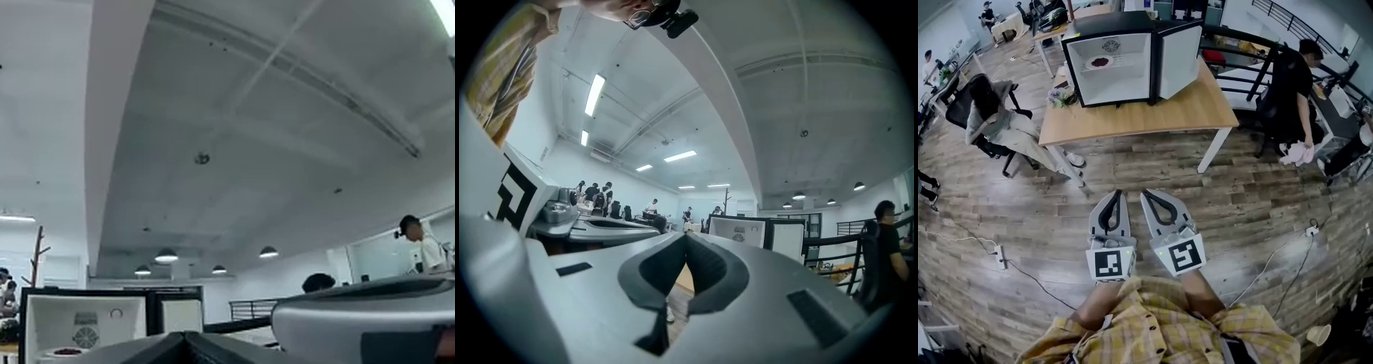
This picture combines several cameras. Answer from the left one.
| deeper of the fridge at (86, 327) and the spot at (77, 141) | the spot at (77, 141) |
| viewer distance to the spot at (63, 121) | 2.69 m |
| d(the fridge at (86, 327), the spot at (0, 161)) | 4.20 m |
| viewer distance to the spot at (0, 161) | 2.89 m |
